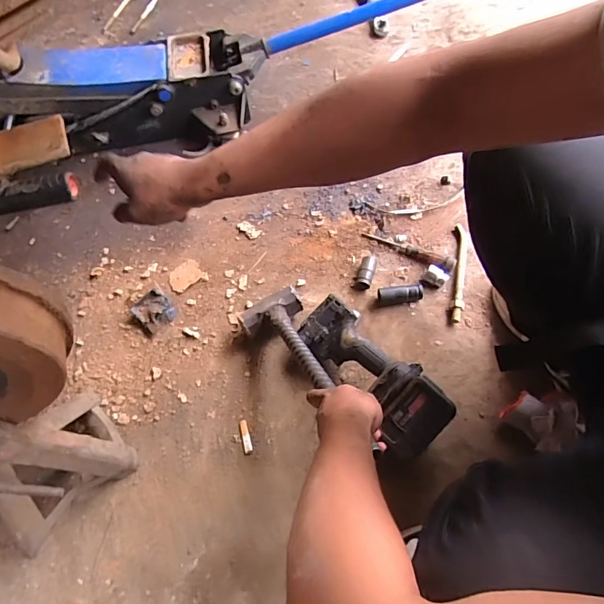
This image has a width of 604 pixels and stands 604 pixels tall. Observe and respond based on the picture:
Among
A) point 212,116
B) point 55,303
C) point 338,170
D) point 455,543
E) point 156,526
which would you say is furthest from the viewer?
point 212,116

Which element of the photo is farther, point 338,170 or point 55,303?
point 55,303

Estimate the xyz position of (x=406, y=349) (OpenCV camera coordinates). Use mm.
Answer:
(183, 83, 750)

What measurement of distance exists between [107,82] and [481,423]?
0.992 metres

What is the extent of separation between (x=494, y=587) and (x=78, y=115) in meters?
1.084

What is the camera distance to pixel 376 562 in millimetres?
231

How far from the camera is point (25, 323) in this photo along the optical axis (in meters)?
0.420

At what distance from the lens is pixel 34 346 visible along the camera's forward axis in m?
0.424

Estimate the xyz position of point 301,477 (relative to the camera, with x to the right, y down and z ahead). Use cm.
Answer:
(-0.1, 27.0, 65.8)

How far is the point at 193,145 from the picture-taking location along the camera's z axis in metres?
1.041

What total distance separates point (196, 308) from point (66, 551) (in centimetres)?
42.1

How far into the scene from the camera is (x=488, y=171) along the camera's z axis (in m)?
0.493

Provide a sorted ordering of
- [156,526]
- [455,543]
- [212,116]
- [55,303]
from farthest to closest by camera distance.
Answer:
[212,116], [156,526], [55,303], [455,543]

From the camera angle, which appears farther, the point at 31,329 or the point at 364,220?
the point at 364,220

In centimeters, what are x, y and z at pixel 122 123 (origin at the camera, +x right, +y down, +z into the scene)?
(-40.3, -40.0, 96.0)

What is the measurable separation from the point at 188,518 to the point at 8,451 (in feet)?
0.861

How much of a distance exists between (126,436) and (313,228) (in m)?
0.519

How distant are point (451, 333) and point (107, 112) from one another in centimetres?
85.7

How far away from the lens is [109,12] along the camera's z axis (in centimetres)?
131.5

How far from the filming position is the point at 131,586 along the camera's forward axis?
0.598 metres

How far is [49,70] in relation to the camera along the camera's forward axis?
0.899 meters

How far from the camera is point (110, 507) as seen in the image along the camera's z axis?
0.646m
